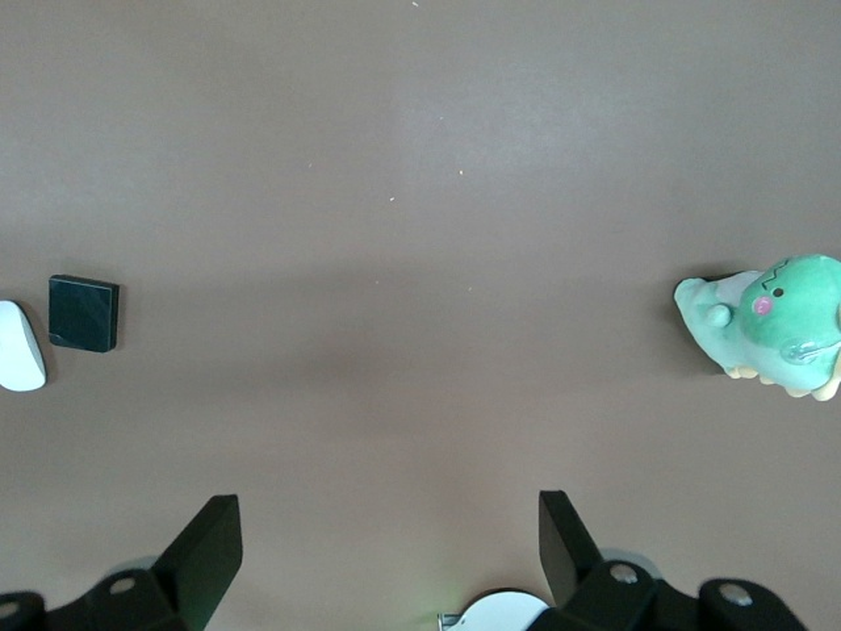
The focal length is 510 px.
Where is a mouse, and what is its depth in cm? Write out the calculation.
Pixel: (17, 347)
Endpoints: (23, 312), (23, 391)
Size in pixels = 391 - 312 = 79 px
True size ≈ 9.9 cm
Depth = focal length · true size / size in pixels = 510 · 9.9 / 79 = 63.9 cm
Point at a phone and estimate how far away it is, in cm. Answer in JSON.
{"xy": [84, 313], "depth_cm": 59.4}
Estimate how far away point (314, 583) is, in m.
0.700
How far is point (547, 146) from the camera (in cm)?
56.6
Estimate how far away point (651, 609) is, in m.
0.096
